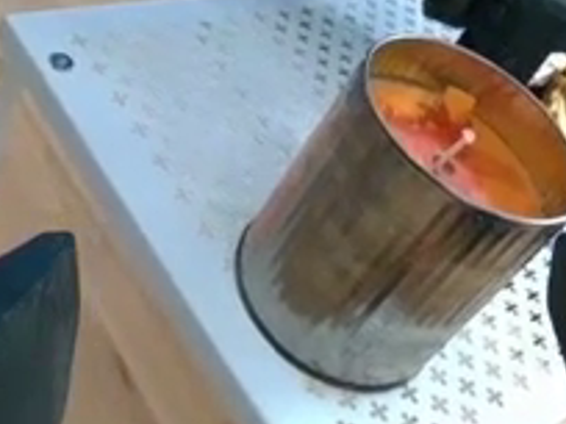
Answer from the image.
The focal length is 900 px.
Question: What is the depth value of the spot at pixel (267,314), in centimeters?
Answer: roughly 29.5 cm

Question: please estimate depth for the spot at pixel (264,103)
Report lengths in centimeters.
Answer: roughly 37.4 cm

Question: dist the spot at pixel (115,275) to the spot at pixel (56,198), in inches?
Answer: roughly 2.2 in

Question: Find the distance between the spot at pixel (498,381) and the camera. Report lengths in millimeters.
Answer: roughly 333 mm

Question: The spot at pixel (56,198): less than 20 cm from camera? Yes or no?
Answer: no

